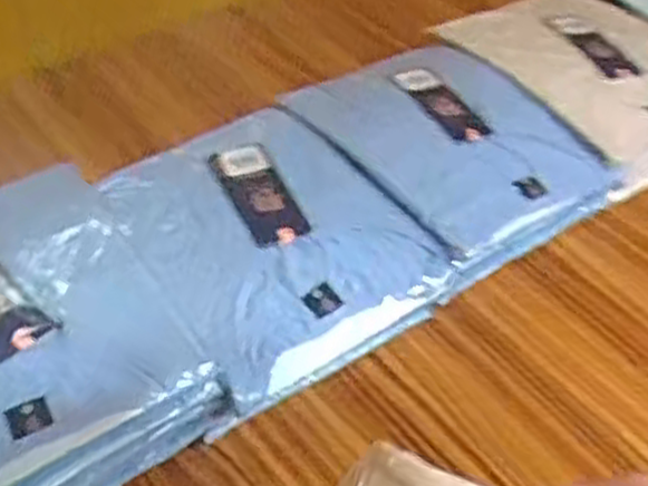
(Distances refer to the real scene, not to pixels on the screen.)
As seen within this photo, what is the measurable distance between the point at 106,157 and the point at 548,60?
0.431m

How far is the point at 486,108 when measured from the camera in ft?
2.564

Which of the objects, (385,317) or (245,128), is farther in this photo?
(245,128)

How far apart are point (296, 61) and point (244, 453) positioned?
46.5 centimetres

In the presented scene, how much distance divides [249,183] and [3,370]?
0.243 meters

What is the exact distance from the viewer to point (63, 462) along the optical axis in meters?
0.538

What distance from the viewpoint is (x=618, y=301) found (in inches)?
28.94

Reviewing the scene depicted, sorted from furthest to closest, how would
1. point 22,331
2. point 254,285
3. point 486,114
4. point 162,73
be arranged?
1. point 162,73
2. point 486,114
3. point 254,285
4. point 22,331

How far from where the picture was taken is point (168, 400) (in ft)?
1.847

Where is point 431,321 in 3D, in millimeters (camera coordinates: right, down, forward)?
(86, 64, 708)

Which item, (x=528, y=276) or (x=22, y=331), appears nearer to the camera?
(x=22, y=331)

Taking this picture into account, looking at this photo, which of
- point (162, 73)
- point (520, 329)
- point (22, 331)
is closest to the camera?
point (22, 331)

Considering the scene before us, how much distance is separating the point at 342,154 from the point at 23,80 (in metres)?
0.363

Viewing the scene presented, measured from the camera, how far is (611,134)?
2.642 ft

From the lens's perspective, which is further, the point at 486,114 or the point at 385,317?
the point at 486,114

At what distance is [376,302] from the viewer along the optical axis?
65.4 centimetres

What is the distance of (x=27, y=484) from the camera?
0.529m

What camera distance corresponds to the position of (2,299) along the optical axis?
597 mm

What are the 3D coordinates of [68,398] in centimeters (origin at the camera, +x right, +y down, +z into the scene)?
(-15.9, 9.7, 55.1)

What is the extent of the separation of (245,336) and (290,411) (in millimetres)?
81

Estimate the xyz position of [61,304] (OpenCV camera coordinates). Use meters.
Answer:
(-0.175, 0.041, 0.592)

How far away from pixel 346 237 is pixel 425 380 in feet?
0.409

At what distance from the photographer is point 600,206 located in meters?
0.822
